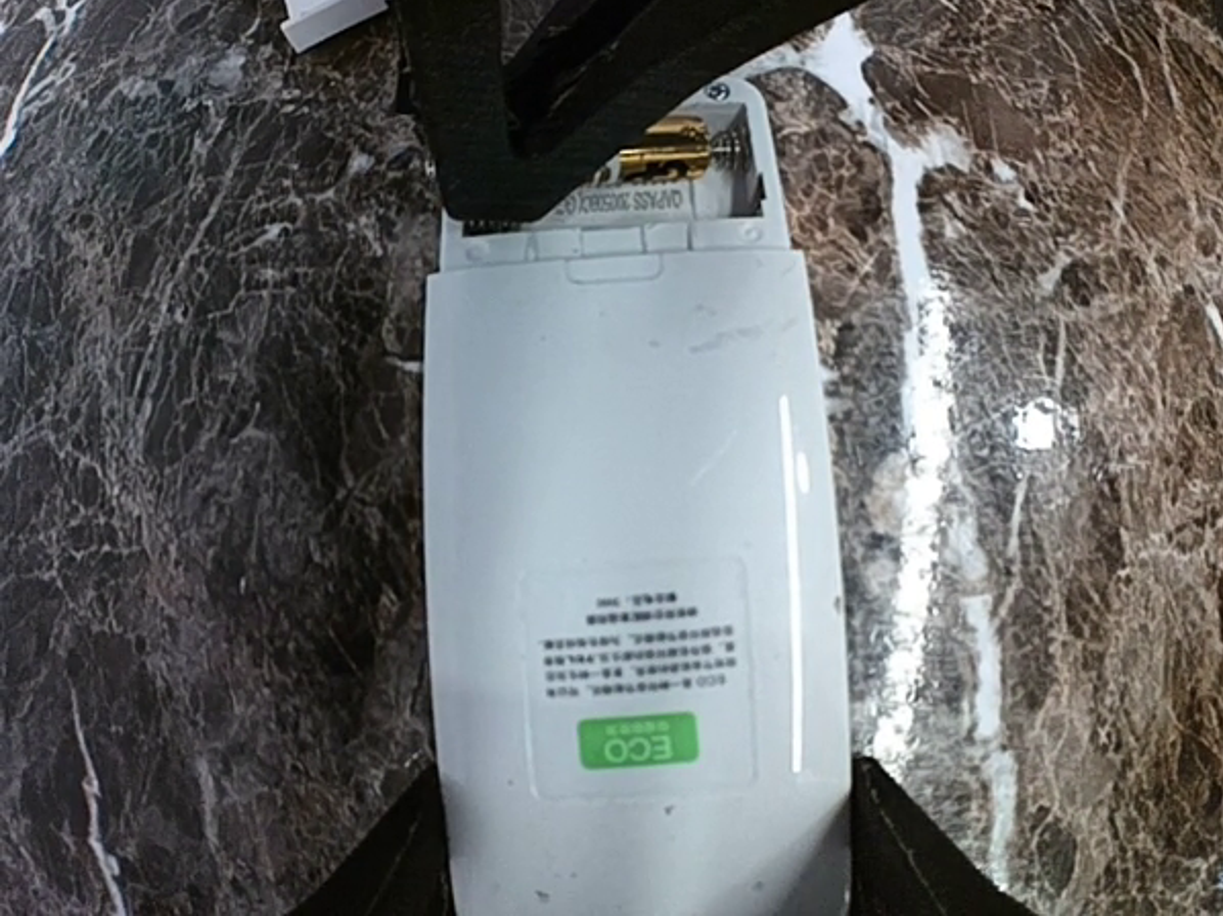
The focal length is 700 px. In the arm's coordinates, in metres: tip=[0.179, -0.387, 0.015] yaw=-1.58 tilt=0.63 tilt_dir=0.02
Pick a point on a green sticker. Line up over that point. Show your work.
Green sticker: pixel (651, 741)
Where the gripper would land: (653, 799)
Offset right in the picture ≈ 0.001 m
Offset up in the picture ≈ 0.012 m
Picture right, in the arm's axes = (cos(yaw), sin(yaw)) = (cos(-1.58), sin(-1.58)) = (-0.009, -1.000)
Picture up, in the arm's axes = (-sin(yaw), cos(yaw)) = (1.000, -0.009)
Move = offset right × picture right + offset up × picture up = 0.001 × (-0.009, -1.000) + 0.012 × (1.000, -0.009) = (0.012, -0.001) m
Target = tip + move = (0.179, -0.387) + (0.012, -0.001) = (0.191, -0.388) m
Length of the move = √(0.012² + (-0.001)²) = 0.012 m
Lined up before moving (within 0.02 m)? 0.012 < 0.02, so yes
